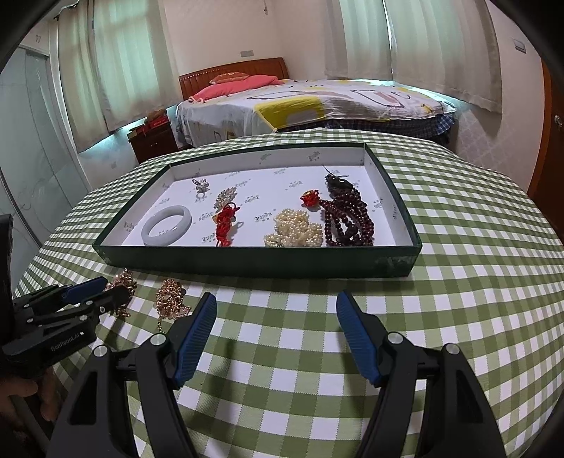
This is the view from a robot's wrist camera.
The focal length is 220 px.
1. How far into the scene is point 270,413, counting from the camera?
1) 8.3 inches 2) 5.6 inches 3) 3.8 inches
3
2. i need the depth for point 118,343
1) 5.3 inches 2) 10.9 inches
1
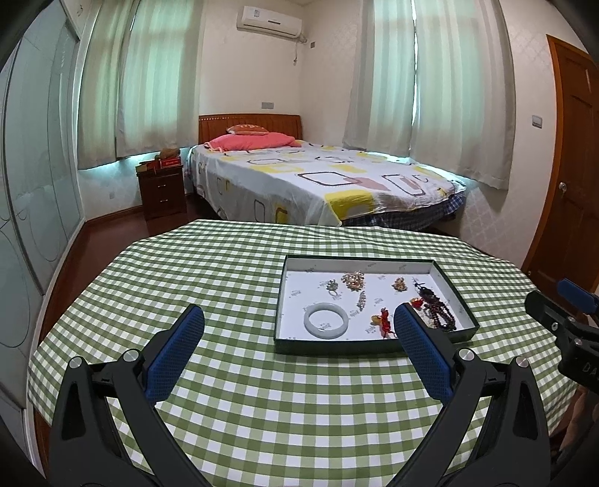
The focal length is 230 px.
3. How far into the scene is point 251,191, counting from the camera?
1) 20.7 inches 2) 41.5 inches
2
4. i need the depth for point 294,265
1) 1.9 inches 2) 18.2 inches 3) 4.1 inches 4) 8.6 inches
2
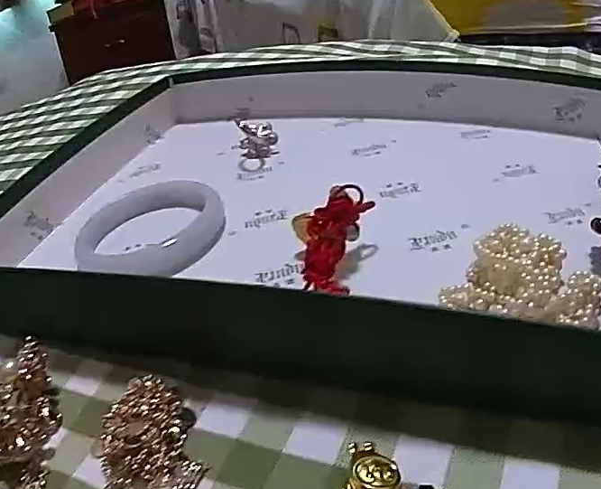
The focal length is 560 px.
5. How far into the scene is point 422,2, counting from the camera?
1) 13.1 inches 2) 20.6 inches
2
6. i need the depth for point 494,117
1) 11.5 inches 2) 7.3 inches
1
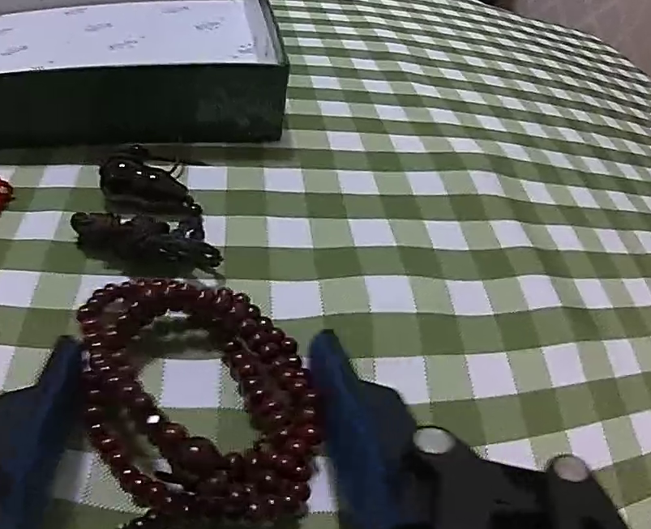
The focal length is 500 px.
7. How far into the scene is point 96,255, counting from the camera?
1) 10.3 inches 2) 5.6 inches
2
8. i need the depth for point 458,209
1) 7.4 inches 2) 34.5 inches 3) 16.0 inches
1
